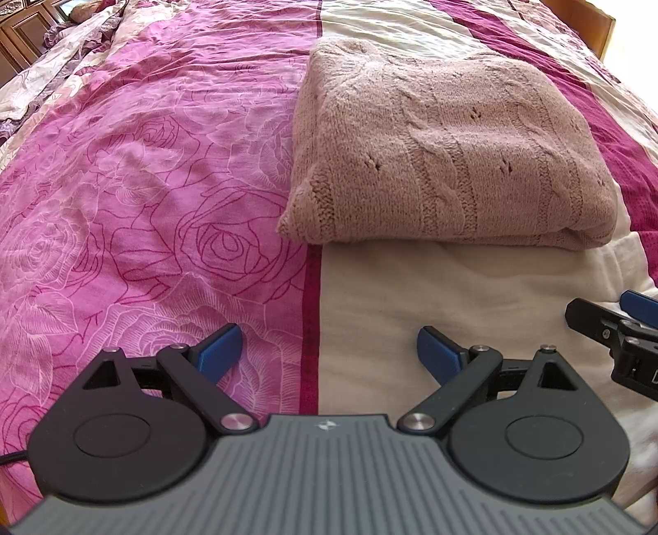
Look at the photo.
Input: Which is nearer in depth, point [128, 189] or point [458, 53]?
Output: point [128, 189]
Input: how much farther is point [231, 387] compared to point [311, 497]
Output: 9.0 cm
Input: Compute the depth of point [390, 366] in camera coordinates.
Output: 13.5 cm
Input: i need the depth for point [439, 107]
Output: 16.1 cm
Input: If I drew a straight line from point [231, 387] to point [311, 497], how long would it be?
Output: 10.1 cm
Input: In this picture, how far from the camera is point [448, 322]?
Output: 14.8 cm
